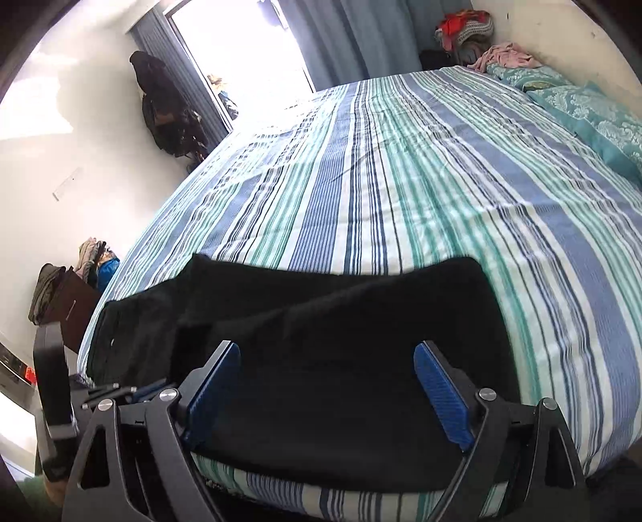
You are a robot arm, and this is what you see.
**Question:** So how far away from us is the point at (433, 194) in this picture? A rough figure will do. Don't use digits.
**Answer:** twelve inches

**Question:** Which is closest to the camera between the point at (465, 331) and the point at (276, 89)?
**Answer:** the point at (465, 331)

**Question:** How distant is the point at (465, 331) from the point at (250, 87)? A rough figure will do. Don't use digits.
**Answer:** one hundred thirty-nine inches

